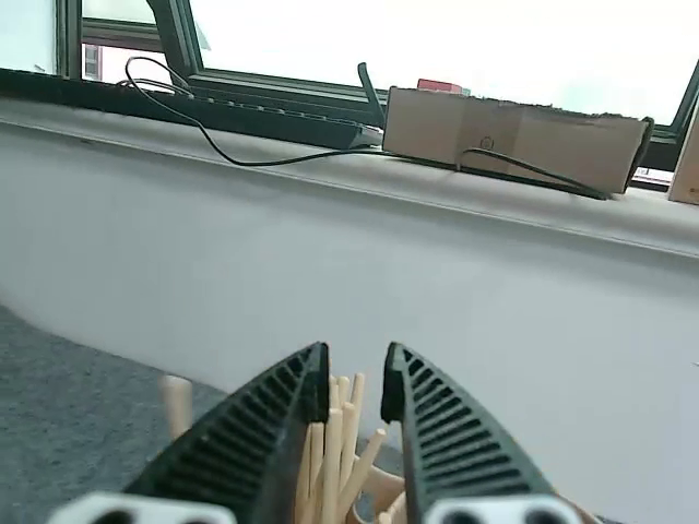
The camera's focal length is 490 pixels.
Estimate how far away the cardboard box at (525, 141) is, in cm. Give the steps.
Real size: about 17.3 cm
Endpoints: (386, 123), (641, 157)
Size in the image = sqrt((641 - 386)^2 + (157 - 123)^2) = 257 px
Distance from the camera = focal length * real size / size in the image = 490 * 17.3 / 257 = 33.0 cm
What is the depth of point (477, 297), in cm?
40.4
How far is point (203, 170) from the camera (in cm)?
46.3
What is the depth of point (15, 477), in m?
0.369
